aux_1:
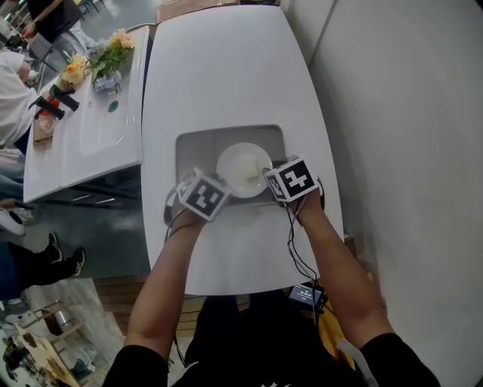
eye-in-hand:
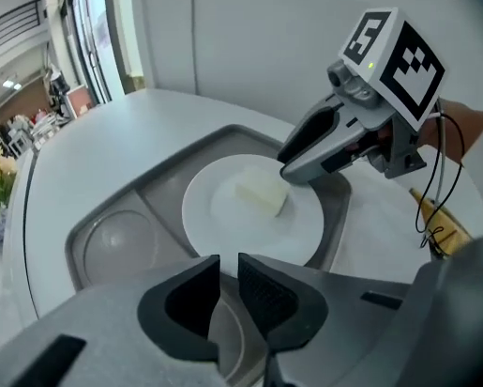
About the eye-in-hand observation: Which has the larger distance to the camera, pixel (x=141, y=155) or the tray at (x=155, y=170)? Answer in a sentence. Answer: Between pixel (x=141, y=155) and the tray at (x=155, y=170), the object deeper in the scene is pixel (x=141, y=155).
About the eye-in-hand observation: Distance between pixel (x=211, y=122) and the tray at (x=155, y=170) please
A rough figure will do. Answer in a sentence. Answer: Taking depth into account, pixel (x=211, y=122) and the tray at (x=155, y=170) are 204 mm apart.
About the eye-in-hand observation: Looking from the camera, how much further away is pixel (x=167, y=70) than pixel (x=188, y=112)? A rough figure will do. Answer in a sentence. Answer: Relative to the camera, pixel (x=167, y=70) is deeper than pixel (x=188, y=112) by 152 mm.
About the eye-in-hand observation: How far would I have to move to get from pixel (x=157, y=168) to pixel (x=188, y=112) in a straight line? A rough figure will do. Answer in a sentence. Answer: The distance from pixel (x=157, y=168) to pixel (x=188, y=112) is 266 mm.
